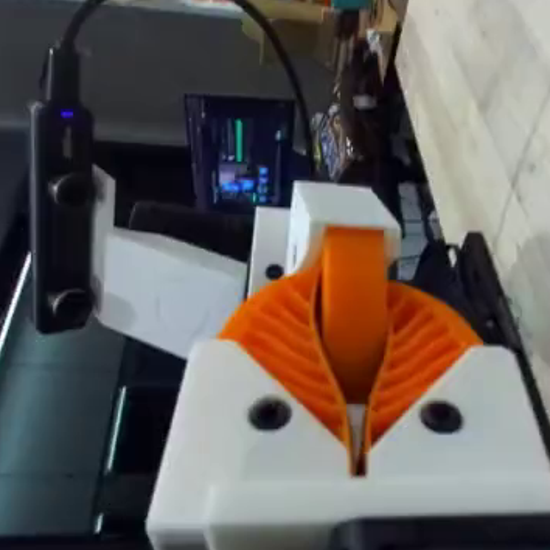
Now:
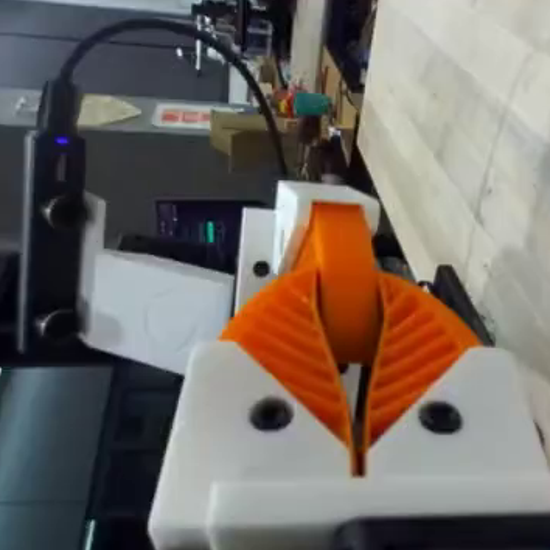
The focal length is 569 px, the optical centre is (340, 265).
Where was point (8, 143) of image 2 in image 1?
[29, 18]
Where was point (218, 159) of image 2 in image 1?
[250, 47]
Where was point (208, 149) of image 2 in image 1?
[240, 36]
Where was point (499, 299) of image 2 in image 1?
[528, 283]
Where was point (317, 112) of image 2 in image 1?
[357, 6]
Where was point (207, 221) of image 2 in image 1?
[236, 118]
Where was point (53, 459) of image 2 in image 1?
[84, 334]
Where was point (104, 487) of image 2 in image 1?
[132, 363]
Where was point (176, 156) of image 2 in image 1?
[205, 40]
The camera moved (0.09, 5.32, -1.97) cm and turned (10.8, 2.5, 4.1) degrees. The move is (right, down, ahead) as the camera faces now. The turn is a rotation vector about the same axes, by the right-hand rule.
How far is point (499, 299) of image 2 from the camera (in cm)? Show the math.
Same point in image 1: (528, 283)
Lens distortion: small
Without the rotation = (528, 283) rotated by (-10.8, -2.5, -4.1) degrees = (509, 378)
Disparity in y = 378 − 299 = 79 px
Pixels from centre = 378 − 265 = 113 px
Depth = (focal length × move down − pixels from centre × move ahead) / disparity = (569 × 5.32 − 113 × (-1.97)) / 79 = (3027.08 − (-222.61)) / 79 = 3249.69 / 79 = 41.1 cm
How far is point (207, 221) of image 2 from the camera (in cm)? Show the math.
Same point in image 1: (236, 118)
Lens distortion: small
Without the rotation = (236, 118) rotated by (-10.8, -2.5, -4.1) degrees = (207, 236)
Disparity in y = 236 − 221 = 15 px
Pixels from centre = 236 − 265 = -29 px
Depth = (focal length × move down − pixels from centre × move ahead) / disparity = (569 × 5.32 − (-29) × (-1.97)) / 15 = (3027.08 − 57.13) / 15 = 2969.95 / 15 = 198.0 cm
